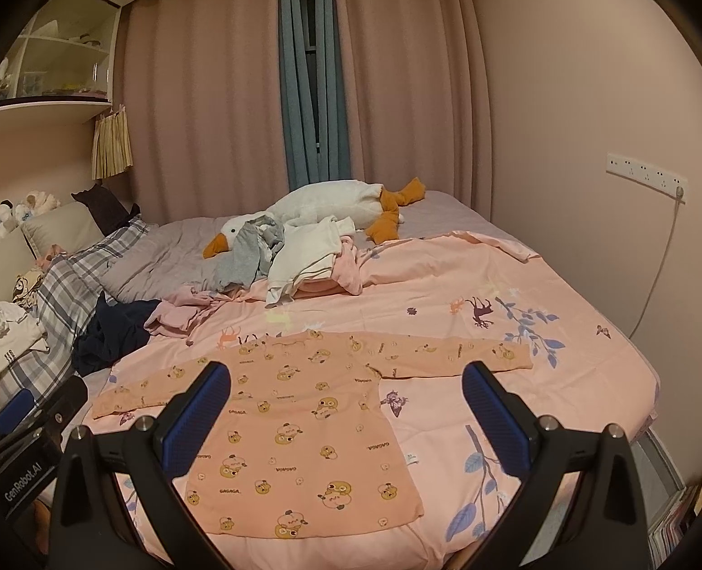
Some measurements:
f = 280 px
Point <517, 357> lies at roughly 19.9 in from the camera.
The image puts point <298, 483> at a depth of 12.8 in.
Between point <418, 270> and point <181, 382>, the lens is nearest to point <181, 382>.
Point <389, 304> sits 28.9 in from the camera.
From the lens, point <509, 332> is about 22.9 in away.
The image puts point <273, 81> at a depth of 45.2 in.
